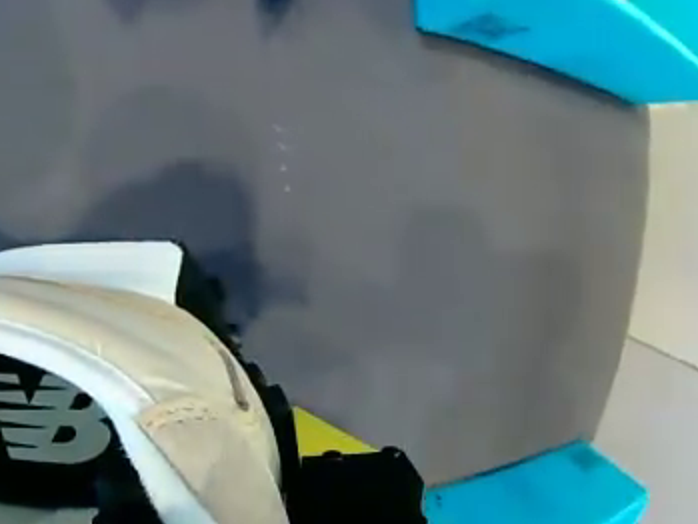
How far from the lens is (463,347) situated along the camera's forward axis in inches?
13.71

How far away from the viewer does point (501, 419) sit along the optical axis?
15.31 inches

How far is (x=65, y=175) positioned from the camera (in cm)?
22.0

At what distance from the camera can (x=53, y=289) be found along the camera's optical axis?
0.236 ft

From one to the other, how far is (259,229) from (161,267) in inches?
6.03

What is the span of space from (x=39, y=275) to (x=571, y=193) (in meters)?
0.405

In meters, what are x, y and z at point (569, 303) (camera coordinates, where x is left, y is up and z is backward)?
(-0.226, -0.041, -0.387)

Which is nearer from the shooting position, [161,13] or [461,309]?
[161,13]

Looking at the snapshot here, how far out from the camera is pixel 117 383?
0.060 m

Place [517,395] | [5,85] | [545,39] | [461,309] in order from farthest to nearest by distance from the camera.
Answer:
[517,395]
[461,309]
[545,39]
[5,85]

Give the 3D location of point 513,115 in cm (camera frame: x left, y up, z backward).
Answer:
(-14.2, 11.9, -32.0)

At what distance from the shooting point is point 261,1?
9.37 inches

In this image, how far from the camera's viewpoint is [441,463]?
0.375 metres

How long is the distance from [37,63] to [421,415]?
1.328ft

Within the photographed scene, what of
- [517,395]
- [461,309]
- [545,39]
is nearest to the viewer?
[545,39]

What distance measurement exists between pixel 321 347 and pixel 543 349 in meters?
0.234

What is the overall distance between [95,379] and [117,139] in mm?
220

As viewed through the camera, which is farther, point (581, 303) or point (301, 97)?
point (581, 303)

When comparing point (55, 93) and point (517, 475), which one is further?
point (517, 475)

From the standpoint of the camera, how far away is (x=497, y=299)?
35.0 cm

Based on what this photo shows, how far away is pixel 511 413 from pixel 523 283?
0.137m

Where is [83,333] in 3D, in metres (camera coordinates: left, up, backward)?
(0.047, -0.013, -0.063)

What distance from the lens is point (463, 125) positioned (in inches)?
12.02
